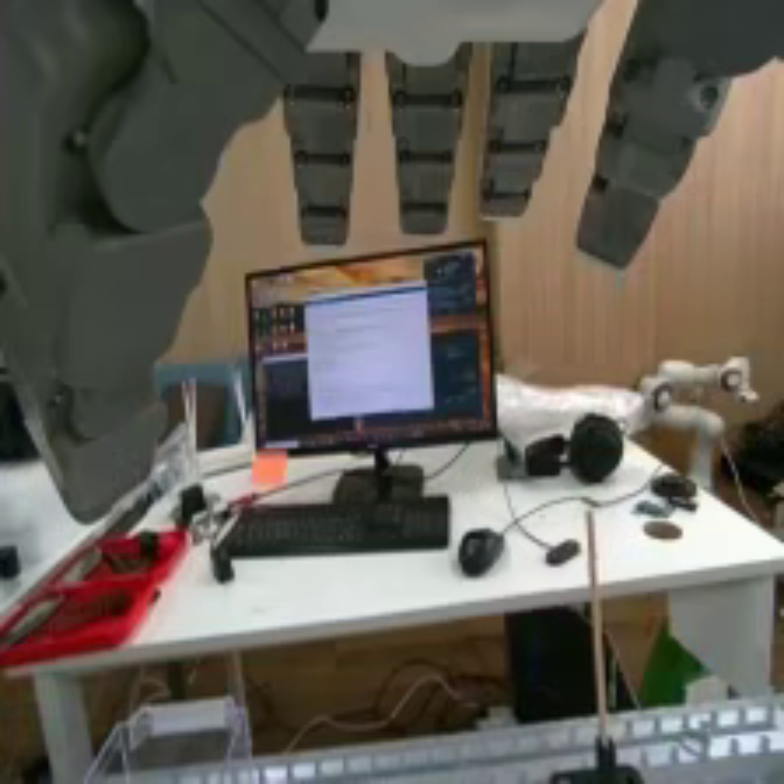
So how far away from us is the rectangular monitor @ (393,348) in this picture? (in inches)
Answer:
41.8 inches.
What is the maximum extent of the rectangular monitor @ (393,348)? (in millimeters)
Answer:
534 millimeters.
